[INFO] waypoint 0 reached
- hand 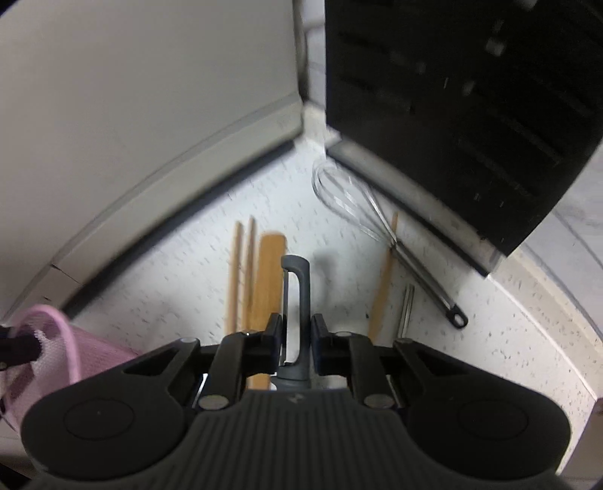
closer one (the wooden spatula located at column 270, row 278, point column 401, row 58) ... Point column 401, row 58
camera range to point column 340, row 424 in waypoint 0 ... 4.8 centimeters
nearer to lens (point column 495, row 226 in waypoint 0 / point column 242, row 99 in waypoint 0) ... Point column 495, row 226 in waypoint 0
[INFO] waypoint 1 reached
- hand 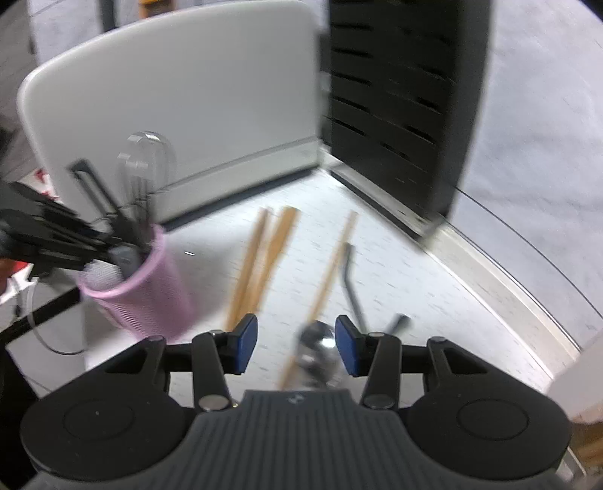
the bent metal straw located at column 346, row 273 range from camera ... 30.2 centimeters
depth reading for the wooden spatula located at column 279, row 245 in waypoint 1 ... 33.5 centimeters
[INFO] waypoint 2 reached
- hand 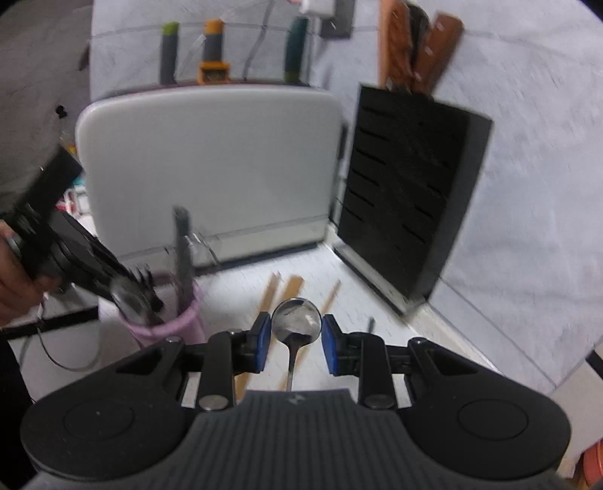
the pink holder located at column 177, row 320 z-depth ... 23.5 centimeters
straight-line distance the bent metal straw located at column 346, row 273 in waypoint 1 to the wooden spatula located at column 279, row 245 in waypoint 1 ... 8.8 centimeters
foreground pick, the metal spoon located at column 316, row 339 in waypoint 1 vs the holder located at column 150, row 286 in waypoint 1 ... The holder
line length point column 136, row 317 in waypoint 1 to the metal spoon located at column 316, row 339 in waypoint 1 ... 15.9 centimeters
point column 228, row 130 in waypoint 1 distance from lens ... 32.4 centimeters
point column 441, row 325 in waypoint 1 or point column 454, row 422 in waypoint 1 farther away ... Point column 441, row 325 in waypoint 1
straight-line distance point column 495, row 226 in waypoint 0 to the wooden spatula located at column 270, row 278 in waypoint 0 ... 16.4 centimeters
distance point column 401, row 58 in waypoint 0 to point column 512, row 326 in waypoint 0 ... 21.9 centimeters
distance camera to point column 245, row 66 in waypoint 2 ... 40.6 centimeters
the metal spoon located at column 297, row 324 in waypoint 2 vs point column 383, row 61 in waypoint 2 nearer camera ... The metal spoon located at column 297, row 324 in waypoint 2
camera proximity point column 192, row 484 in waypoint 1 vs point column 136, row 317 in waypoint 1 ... Point column 192, row 484 in waypoint 1
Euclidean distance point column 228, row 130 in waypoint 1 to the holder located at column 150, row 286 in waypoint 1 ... 22.2 centimeters
